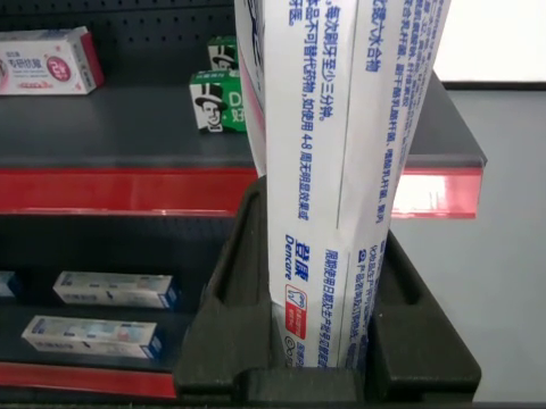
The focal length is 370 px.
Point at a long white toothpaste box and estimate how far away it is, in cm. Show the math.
Position in the image: (100, 289)
Endpoints: (54, 287), (176, 292)
Size in pixels = sqrt((176 - 54)^2 + (292 - 287)^2) = 122 px
Real size ≈ 23.2 cm
Depth = focal length * real size / size in pixels = 370 * 23.2 / 122 = 70.4 cm
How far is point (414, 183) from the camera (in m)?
0.306
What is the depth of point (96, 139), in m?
0.359
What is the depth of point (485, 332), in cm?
110.7
